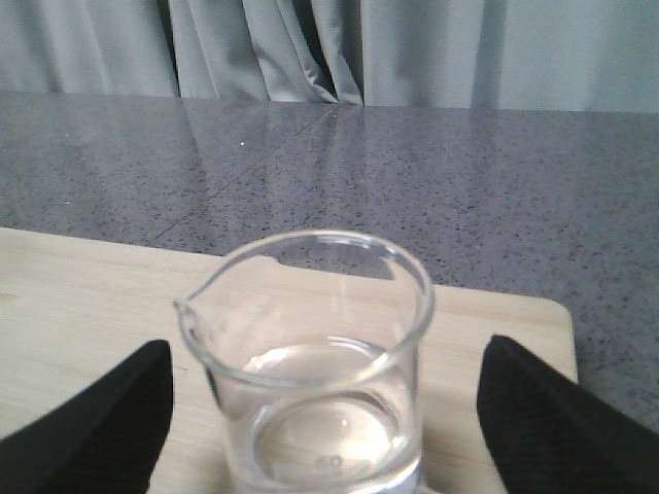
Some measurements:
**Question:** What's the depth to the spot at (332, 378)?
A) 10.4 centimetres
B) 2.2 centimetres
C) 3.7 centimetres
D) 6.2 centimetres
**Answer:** A

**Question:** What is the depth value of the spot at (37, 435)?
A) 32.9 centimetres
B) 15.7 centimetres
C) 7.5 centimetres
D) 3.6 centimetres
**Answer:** C

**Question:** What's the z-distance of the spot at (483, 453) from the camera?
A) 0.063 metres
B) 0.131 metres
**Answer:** B

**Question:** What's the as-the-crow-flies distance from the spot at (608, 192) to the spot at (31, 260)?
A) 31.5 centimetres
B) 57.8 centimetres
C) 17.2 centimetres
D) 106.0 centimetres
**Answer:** A

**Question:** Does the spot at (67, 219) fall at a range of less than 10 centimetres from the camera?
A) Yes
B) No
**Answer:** B

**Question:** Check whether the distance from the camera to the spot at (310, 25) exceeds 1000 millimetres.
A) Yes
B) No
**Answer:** B

